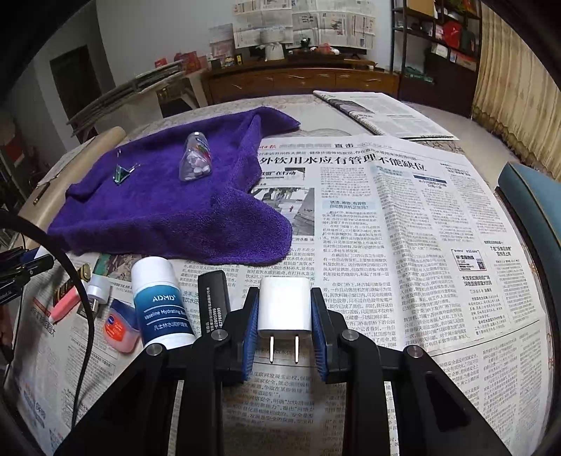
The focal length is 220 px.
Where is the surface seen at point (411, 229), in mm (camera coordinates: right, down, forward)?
(110, -9, 164)

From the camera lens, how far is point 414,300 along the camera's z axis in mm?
127

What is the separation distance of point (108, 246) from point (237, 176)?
0.513ft

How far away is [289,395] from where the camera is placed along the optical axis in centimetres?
10.3

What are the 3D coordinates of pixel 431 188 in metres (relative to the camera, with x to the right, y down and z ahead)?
(0.162, -0.057, 0.194)

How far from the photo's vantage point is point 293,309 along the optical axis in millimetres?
100

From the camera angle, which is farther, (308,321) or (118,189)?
(118,189)

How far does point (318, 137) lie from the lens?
27.2 cm

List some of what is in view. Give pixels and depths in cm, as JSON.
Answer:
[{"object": "newspaper", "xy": [403, 228], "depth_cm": 16.5}, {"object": "white plug", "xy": [285, 305], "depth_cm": 10.1}]

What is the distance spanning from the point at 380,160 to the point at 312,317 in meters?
0.206

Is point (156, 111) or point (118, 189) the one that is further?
point (156, 111)

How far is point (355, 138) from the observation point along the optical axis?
0.258 meters

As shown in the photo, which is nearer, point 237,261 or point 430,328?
point 430,328

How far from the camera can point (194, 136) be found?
0.242 meters

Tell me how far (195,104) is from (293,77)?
0.957m

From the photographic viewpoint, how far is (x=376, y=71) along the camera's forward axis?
1411mm

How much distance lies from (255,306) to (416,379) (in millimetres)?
79

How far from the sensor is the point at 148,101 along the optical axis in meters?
1.089
